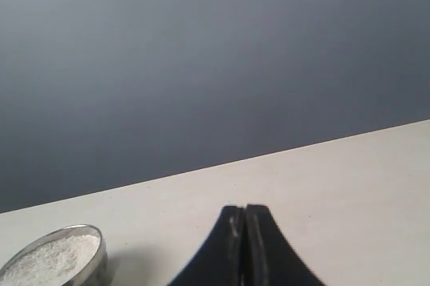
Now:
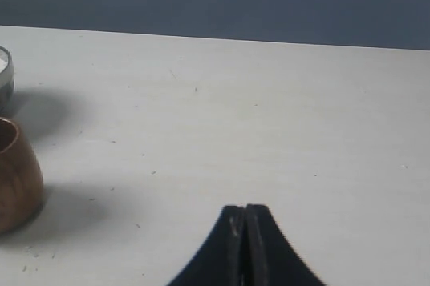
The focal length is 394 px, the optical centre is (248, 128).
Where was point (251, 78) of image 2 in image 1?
[300, 190]
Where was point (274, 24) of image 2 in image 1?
[310, 121]
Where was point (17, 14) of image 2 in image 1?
[94, 175]
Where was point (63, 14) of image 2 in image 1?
[131, 165]
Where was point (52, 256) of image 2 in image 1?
out of view
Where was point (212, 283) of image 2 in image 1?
on the gripper
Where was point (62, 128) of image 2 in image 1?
[152, 284]
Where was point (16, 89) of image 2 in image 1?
[109, 256]
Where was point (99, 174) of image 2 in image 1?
out of view
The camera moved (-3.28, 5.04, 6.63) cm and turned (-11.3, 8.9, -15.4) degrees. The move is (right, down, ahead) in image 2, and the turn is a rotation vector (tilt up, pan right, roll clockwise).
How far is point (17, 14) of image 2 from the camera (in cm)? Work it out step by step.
Match in image 1: (94, 175)
Lens distortion: small
Corrected for the turn = (94, 175) rotated by (11.3, -8.9, 15.4) degrees = (21, 43)
Shift in y = 43 − 14 = 29 px
Pixels from centre = 43 − 128 = -85 px
Depth = (focal length × move down − pixels from centre × move ahead) ÷ shift = (394 × 5.04 − (-85) × 6.63) ÷ 29 = (1985.76 − (-563.55)) ÷ 29 = 2549.31 ÷ 29 = 87.9 cm
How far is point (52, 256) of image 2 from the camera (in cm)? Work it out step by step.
Match in image 1: out of view, so can't triangulate
Estimated depth ≈ 30.8 cm
